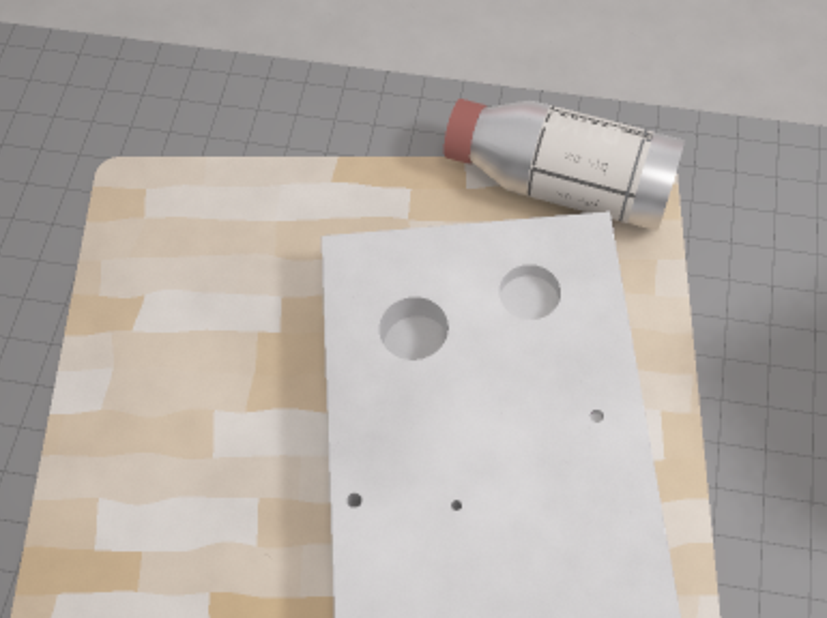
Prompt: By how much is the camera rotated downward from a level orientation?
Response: 64 deg

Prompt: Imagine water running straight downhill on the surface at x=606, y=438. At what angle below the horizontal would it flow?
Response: 0 deg

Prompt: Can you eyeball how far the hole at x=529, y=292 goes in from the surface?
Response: 1.1 centimeters

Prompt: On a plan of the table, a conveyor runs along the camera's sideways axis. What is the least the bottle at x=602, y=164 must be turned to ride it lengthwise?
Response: 19 deg

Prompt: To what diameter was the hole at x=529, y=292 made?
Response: 2.8 centimeters

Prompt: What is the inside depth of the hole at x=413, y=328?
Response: 2.0 centimeters

